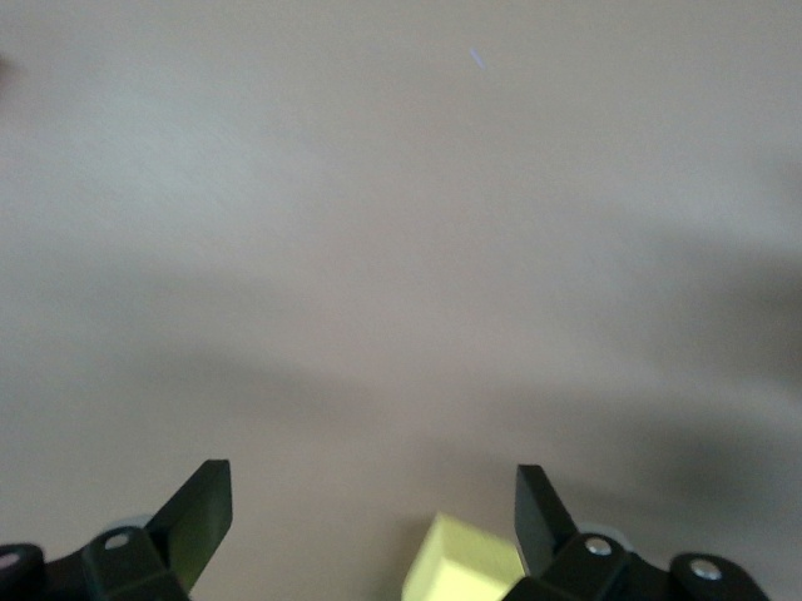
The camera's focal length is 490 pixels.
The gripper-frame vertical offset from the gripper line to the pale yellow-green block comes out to 0.105 m down.
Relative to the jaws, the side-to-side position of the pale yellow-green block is 0.046 m right.
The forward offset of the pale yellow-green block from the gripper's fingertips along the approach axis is 0.121 m.
